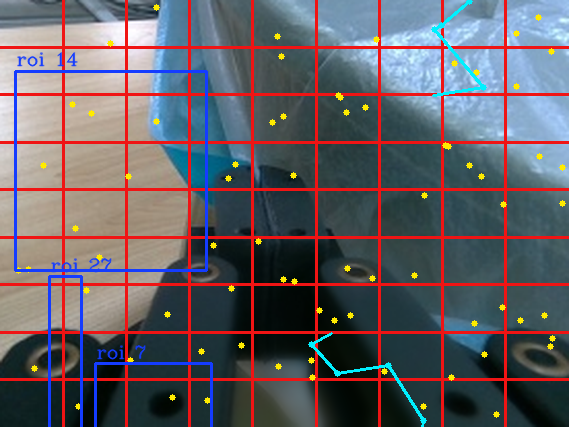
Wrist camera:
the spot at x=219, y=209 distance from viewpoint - 9.6 centimetres
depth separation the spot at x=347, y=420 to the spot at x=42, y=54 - 32.4 centimetres
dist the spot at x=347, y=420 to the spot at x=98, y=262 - 22.6 centimetres
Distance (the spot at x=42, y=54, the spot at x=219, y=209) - 39.9 centimetres
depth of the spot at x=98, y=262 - 26.2 centimetres
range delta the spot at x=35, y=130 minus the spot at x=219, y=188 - 21.4 centimetres
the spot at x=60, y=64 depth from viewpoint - 39.5 centimetres
